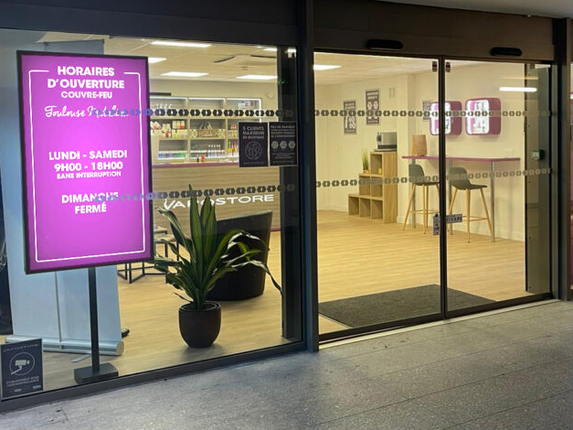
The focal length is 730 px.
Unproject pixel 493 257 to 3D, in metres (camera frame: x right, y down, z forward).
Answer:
(1.64, 0.34, 5.66)

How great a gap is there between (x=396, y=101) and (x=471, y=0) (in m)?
0.84

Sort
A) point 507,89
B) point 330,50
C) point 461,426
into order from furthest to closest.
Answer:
1. point 507,89
2. point 330,50
3. point 461,426

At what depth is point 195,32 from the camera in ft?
13.8

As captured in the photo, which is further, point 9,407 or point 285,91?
point 285,91

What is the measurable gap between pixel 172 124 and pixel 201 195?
1.44ft

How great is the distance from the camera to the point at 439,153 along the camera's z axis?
517 centimetres

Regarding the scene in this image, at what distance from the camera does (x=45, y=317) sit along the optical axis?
406 cm

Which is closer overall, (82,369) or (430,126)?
(82,369)

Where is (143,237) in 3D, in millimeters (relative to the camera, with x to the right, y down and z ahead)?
(-792, 125, 4185)

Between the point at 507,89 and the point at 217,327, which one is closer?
the point at 217,327

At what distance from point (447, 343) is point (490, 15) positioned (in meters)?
2.45

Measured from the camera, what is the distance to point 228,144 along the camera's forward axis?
438 centimetres

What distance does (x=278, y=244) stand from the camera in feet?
15.2

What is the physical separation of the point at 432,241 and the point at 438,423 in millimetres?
2082

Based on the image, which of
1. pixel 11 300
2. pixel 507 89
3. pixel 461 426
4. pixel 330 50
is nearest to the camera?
pixel 461 426

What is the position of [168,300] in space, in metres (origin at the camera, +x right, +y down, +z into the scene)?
(-0.69, 0.50, 4.39)

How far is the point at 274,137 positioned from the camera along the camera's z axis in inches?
178

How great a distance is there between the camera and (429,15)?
5.03 metres

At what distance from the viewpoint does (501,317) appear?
209 inches

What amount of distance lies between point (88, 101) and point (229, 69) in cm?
84

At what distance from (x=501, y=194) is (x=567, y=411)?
2.43 m

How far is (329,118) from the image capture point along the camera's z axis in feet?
15.3
